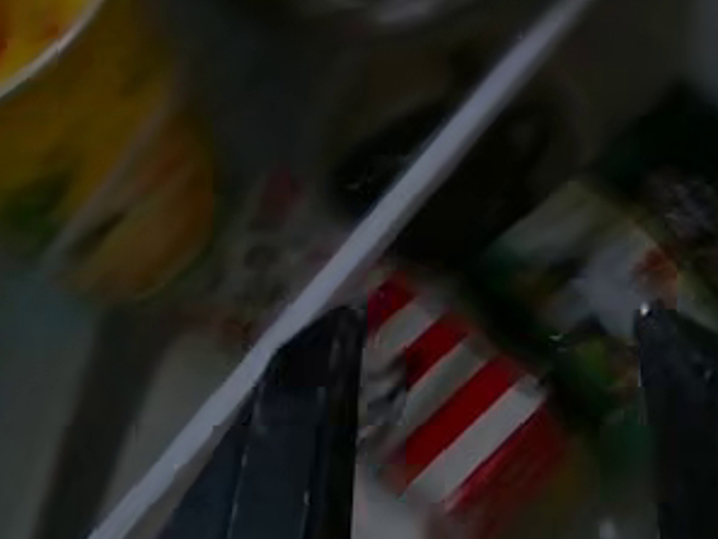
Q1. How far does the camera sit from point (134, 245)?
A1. 29 cm.

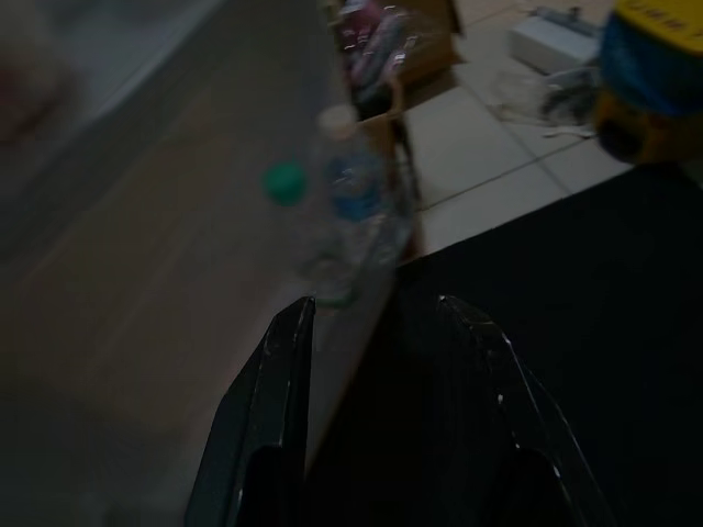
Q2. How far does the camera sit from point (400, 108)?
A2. 66 cm.

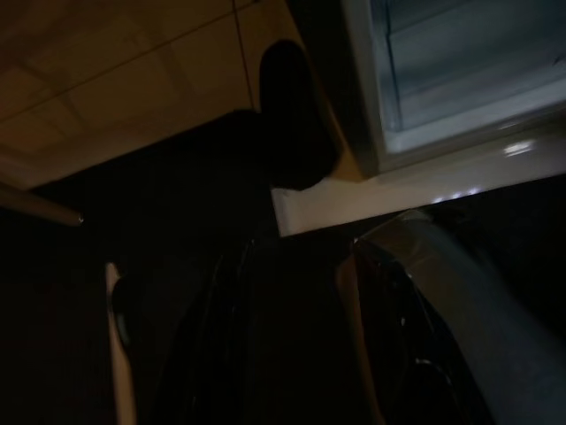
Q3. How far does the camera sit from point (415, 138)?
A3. 40 cm.

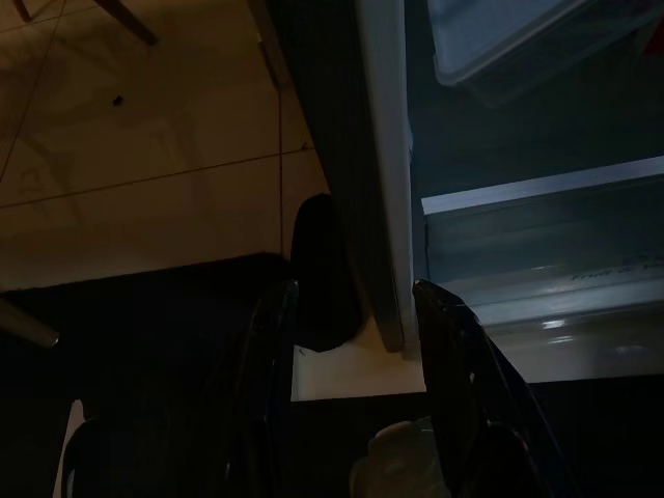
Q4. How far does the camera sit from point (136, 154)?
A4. 82 cm.

